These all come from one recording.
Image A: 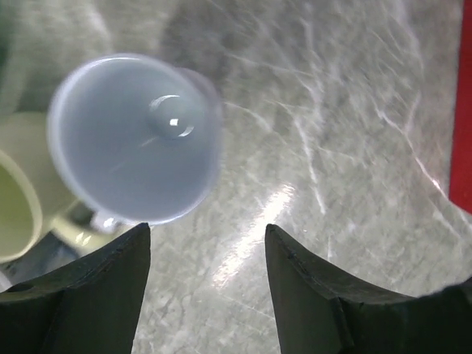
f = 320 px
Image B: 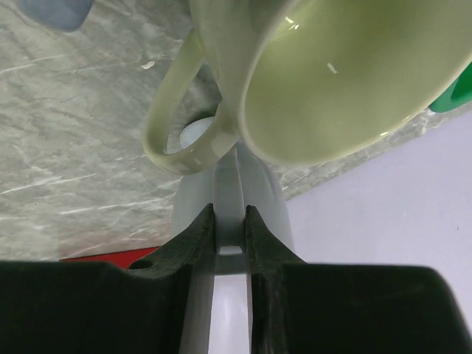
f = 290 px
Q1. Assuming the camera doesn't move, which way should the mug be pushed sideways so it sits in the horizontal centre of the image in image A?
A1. right

